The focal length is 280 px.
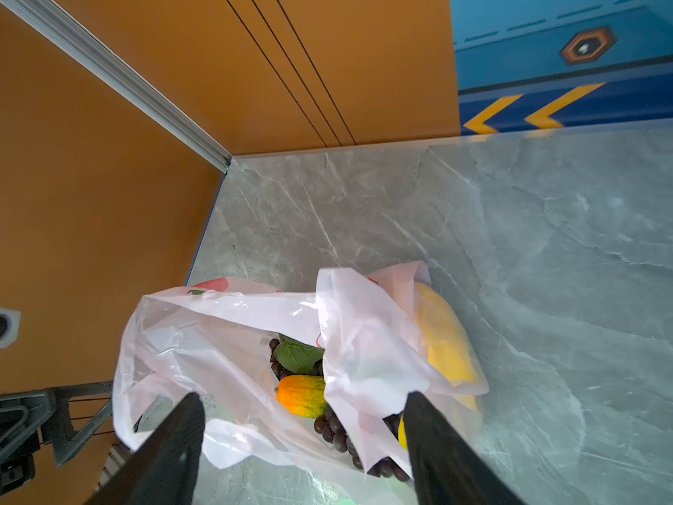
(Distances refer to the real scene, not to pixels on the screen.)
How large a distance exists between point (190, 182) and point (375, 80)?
53.8 cm

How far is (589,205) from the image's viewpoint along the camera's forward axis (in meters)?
0.402

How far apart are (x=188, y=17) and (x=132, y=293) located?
547 mm

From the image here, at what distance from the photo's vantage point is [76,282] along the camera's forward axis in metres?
0.533

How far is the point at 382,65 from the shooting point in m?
0.430

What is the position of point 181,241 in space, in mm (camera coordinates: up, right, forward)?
(27, -419, 721)

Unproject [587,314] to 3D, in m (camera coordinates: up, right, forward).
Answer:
(-0.068, 0.295, 0.370)

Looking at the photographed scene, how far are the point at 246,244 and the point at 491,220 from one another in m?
0.486

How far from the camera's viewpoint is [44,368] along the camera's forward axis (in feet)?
1.649

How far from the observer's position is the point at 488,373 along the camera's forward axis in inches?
15.38

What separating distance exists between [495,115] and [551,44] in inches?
4.46

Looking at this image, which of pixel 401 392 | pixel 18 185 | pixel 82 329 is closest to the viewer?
pixel 401 392

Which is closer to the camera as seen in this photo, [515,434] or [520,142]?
[515,434]

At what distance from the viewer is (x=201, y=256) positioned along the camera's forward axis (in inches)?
27.81

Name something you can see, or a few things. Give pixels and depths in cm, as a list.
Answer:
- orange-green oblong fruit (302, 395): 35.8 cm
- yellow fruit (442, 345): 34.9 cm

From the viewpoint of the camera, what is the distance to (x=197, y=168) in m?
0.740

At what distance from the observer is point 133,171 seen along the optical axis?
1.980ft

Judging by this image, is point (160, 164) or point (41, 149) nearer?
point (41, 149)
